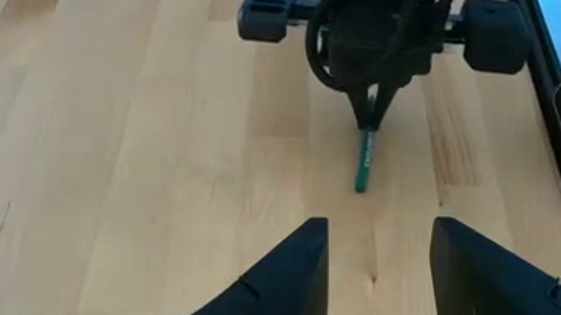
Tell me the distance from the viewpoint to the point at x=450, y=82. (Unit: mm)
approximately 419 mm
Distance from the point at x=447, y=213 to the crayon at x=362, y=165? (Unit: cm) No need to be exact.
approximately 7 cm
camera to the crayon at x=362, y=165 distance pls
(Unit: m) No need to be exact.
approximately 0.37 m
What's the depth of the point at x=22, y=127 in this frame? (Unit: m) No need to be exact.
approximately 0.41 m
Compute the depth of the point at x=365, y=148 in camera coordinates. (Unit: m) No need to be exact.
approximately 0.38 m
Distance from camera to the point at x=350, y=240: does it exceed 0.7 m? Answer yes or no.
no
